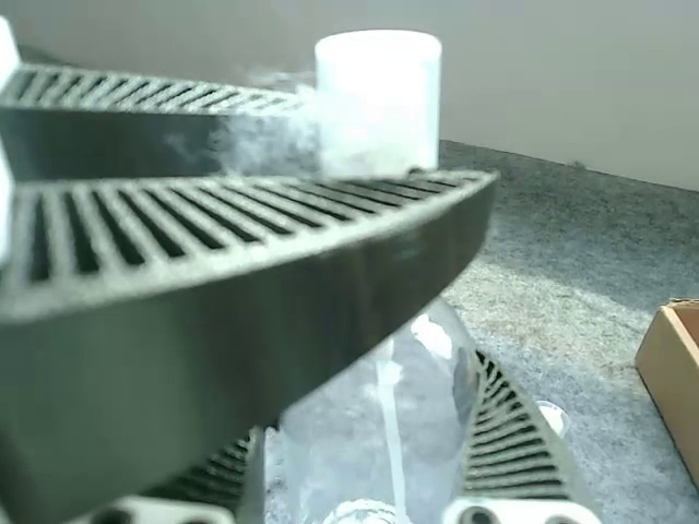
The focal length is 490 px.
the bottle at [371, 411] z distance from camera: 95mm
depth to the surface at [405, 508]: 102mm
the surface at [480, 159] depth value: 436mm
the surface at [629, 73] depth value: 377mm
